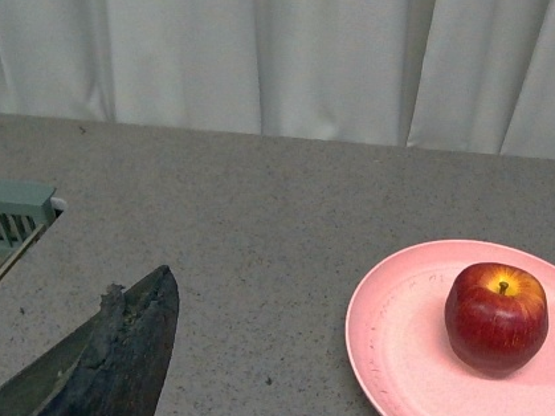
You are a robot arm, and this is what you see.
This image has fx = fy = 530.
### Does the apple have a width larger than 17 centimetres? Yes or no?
no

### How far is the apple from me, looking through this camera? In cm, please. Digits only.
37.9

